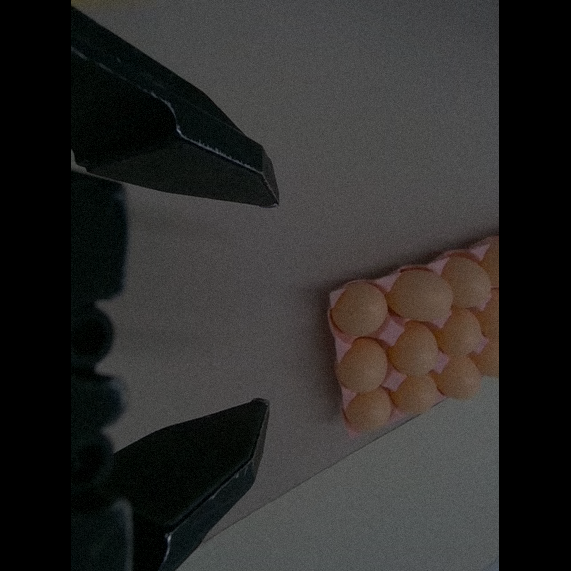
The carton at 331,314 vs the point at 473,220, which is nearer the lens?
the carton at 331,314
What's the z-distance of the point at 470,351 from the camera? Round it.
29 centimetres
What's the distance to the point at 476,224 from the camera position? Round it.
32 centimetres
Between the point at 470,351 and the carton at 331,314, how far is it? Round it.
13 centimetres
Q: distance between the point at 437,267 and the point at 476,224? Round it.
9 centimetres
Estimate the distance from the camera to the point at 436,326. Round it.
29 centimetres
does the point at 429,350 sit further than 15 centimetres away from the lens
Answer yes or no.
yes
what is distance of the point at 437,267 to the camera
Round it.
27 centimetres
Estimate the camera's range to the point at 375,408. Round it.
28 centimetres
